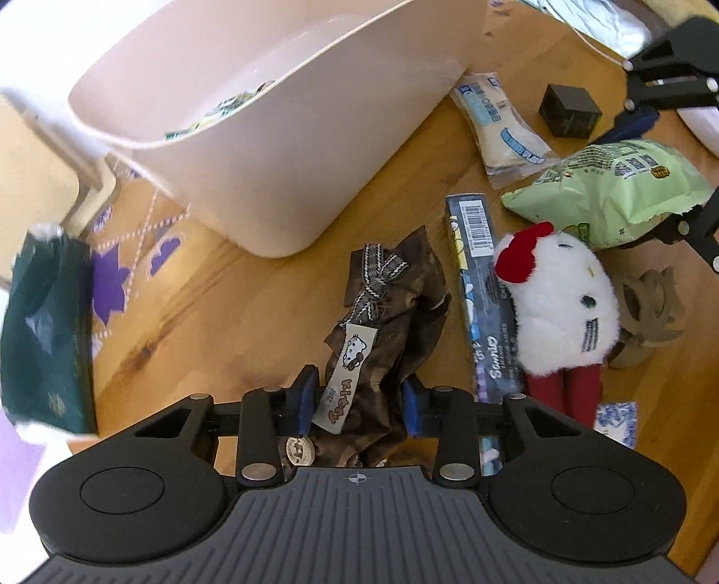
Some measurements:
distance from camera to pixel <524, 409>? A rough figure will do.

I'd say 84mm.

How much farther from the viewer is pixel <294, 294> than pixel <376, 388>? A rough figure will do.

I'd say 70mm.

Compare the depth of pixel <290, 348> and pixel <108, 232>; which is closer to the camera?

Pixel <290, 348> is in front.

